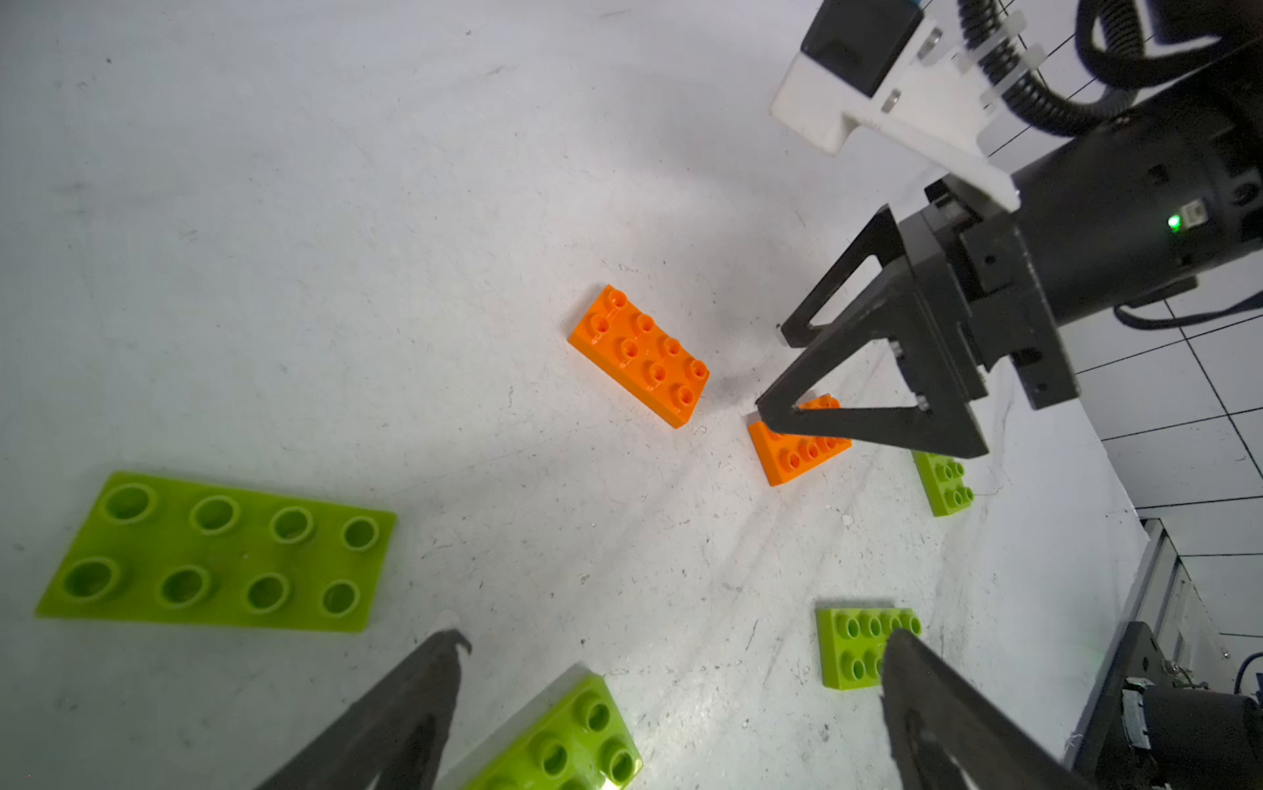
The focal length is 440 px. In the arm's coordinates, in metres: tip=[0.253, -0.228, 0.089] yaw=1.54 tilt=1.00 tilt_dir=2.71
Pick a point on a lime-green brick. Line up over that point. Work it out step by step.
Lime-green brick: at (568, 739)
Where the gripper would land: (539, 630)
Gap right in the picture: about 0.009 m
Gap up in the picture: about -0.028 m
Picture right, in the arm's axes = (cos(yaw), sin(yaw)) = (cos(1.54), sin(1.54)) = (0.031, 1.000)
Picture up, in the arm's axes = (-sin(yaw), cos(yaw)) = (-1.000, 0.031)
Move = gap right * picture right + gap up * picture up = 0.009 * (0.031, 1.000) + (-0.028) * (-1.000, 0.031) = (0.028, 0.008) m
Target = tip + move = (0.253, -0.228) + (0.028, 0.008) = (0.281, -0.220) m
Distance to move = sqrt(0.028^2 + 0.008^2) = 0.029 m
Lined up before moving (within 0.02 m)? 0.029 >= 0.02, so no
